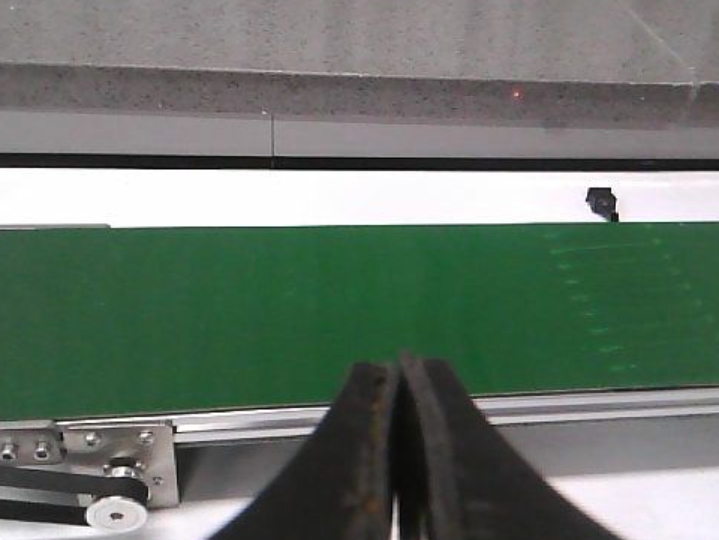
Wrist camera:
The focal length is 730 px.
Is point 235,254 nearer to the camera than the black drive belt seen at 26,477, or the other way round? the black drive belt seen at 26,477
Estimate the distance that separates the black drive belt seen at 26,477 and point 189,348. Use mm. about 94 millimeters
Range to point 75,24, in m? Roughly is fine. about 0.64 meters
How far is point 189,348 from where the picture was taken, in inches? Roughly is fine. about 16 inches
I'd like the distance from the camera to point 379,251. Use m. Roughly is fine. about 0.47 meters
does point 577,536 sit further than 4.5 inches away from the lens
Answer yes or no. no
